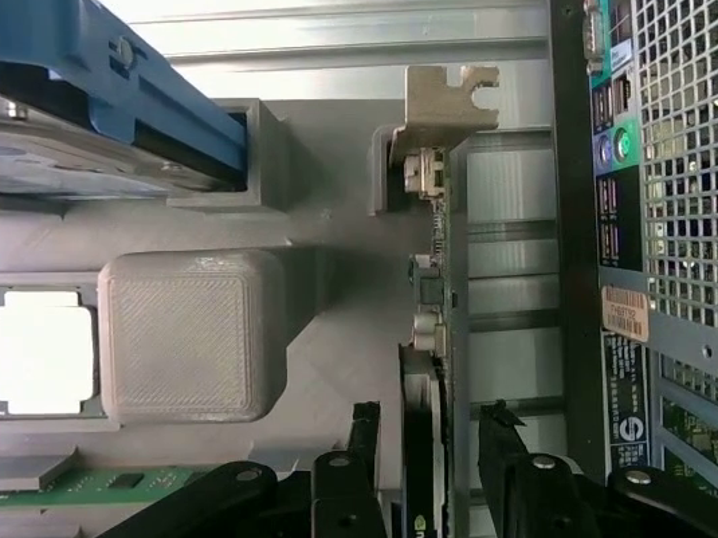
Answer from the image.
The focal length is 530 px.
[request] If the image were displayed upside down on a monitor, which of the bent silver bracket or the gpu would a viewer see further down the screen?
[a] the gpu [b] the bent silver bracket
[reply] b
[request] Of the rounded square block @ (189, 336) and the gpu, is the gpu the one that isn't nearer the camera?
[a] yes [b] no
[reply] a
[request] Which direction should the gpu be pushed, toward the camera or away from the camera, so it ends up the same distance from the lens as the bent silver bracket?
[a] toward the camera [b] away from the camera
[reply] a
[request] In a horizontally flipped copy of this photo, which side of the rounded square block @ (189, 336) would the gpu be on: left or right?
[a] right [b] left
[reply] b
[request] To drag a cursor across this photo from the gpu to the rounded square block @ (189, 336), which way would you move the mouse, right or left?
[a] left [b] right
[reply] a
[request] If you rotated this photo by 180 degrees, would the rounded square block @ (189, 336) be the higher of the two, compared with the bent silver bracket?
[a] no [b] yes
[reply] b
